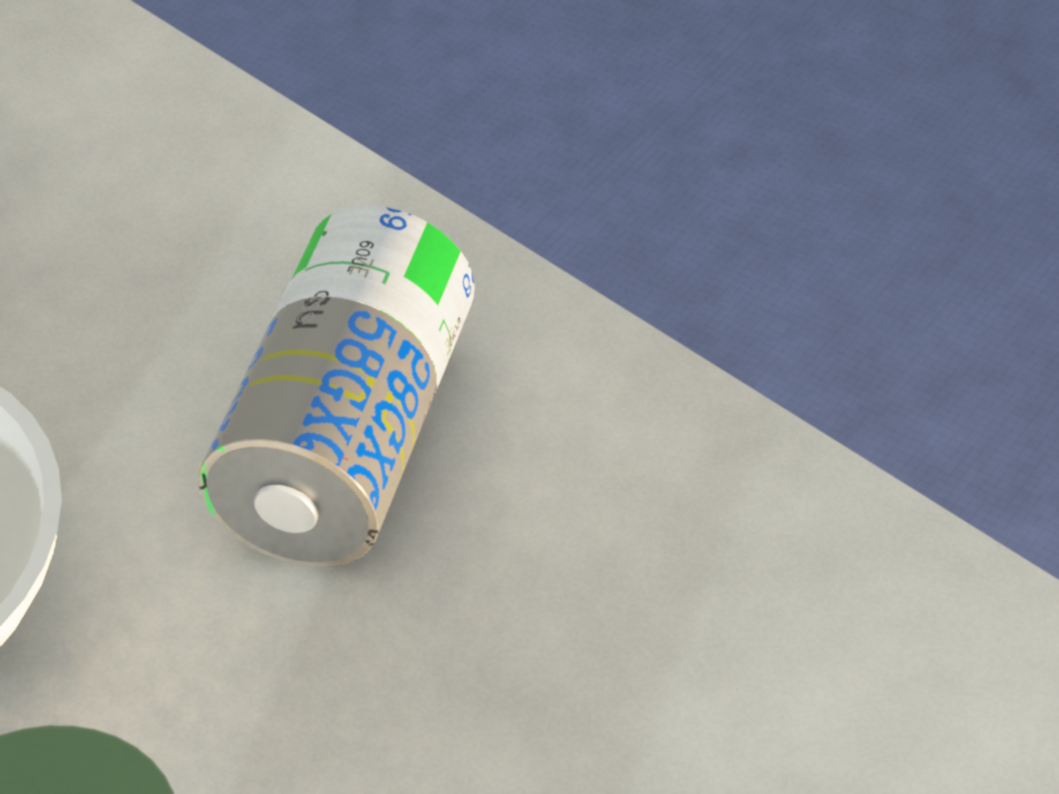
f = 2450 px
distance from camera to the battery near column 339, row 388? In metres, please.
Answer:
0.42 m
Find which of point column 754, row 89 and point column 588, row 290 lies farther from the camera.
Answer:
point column 754, row 89
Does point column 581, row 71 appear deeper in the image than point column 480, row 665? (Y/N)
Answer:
Y
